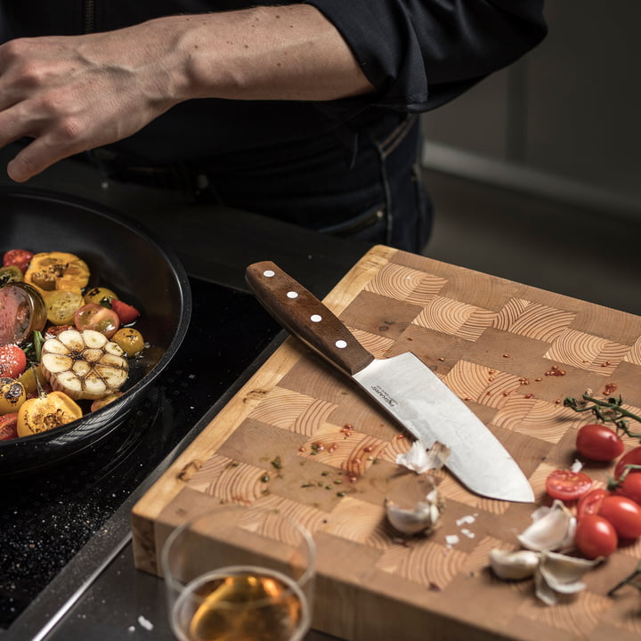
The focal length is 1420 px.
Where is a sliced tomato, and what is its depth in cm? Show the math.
Pixel: (567, 484)
Edges: (546, 485), (591, 483)
Apparent size = sqrt((591 - 546)**2 + (485 - 483)**2) = 45 px
Physical size ~ 3.3 cm
Depth = focal length * physical size / apparent size = 1420 * 3.3 / 45 = 104.1 cm
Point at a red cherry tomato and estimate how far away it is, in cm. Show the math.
Pixel: (598, 442)
Edges: (577, 435), (622, 450)
Apparent size = sqrt((622 - 577)**2 + (450 - 435)**2) = 47 px
Physical size ~ 3.5 cm
Depth = focal length * physical size / apparent size = 1420 * 3.5 / 47 = 105.7 cm
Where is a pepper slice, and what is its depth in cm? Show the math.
Pixel: (46, 413)
Edges: (18, 422), (77, 403)
Apparent size = sqrt((77 - 18)**2 + (422 - 403)**2) = 62 px
Physical size ~ 4.8 cm
Depth = focal length * physical size / apparent size = 1420 * 4.8 / 62 = 109.9 cm
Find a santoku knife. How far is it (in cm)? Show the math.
Pixel: (395, 386)
Edges: (248, 266), (531, 499)
Apparent size = sqrt((531 - 248)**2 + (499 - 266)**2) = 367 px
Physical size ~ 28.5 cm
Depth = focal length * physical size / apparent size = 1420 * 28.5 / 367 = 110.3 cm
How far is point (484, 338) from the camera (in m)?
1.186
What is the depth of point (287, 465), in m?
1.057
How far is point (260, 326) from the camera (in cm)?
129.3
